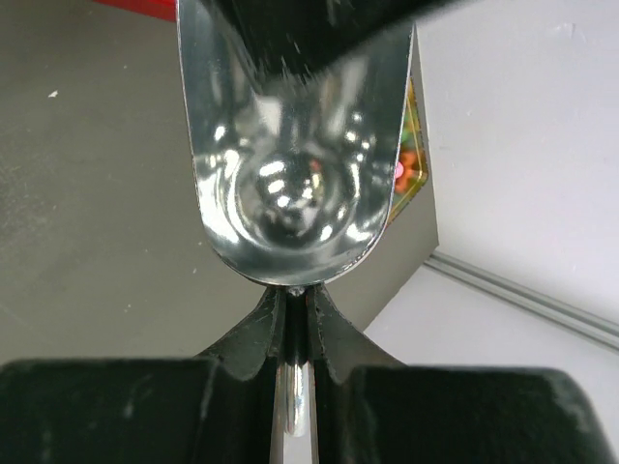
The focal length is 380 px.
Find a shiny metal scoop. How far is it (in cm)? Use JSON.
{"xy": [295, 161], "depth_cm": 11.4}
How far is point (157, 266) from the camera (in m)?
0.345
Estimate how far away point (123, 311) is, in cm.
33.7
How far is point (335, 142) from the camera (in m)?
0.115
